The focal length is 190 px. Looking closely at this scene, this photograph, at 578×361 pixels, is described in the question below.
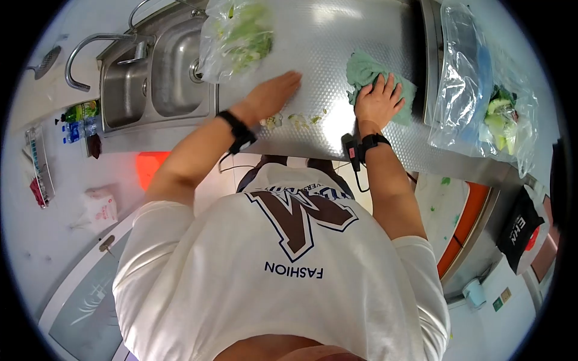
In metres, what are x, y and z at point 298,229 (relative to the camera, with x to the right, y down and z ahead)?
(0.017, 0.051, 0.217)

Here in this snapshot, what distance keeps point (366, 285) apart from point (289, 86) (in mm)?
417

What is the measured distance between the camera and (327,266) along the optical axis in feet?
0.613

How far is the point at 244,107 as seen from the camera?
1.143 ft

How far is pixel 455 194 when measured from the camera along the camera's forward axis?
596 mm

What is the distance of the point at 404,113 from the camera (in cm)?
37.8

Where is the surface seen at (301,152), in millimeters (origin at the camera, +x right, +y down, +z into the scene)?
(58, -112, 595)

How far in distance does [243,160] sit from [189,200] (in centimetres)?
104.5

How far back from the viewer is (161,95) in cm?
48.1

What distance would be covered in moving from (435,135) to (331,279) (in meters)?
0.405

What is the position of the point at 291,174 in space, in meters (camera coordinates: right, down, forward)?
(0.018, -0.031, 0.445)

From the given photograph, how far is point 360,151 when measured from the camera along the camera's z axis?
0.384 m

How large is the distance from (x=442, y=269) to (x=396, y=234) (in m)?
0.885

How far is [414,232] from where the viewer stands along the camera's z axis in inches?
8.48

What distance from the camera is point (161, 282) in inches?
5.41

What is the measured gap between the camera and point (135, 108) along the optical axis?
0.665 m
